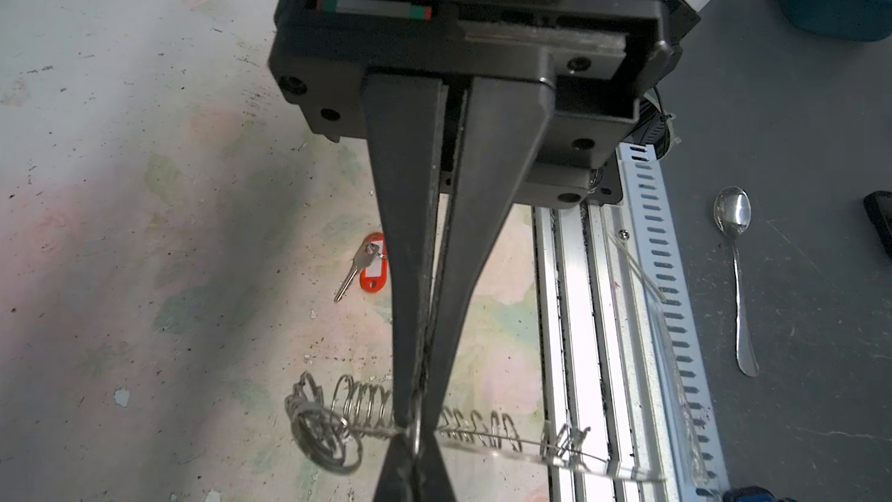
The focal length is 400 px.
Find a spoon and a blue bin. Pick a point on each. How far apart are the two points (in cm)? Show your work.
Spoon: at (733, 205), depth ≈ 38.1 cm
Blue bin: at (824, 7), depth ≈ 49.2 cm
Difference across the image ≈ 30.5 cm
Depth difference = 49.2 - 38.1 = 11.1 cm
Straight-line distance = √(difference across the image² + depth difference²) = √(30.5² + 11.1²) = 32.5 cm
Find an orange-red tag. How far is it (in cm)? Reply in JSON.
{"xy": [372, 278], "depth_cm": 32.6}
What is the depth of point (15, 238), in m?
0.308
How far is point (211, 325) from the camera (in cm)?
29.8
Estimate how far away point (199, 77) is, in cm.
38.8
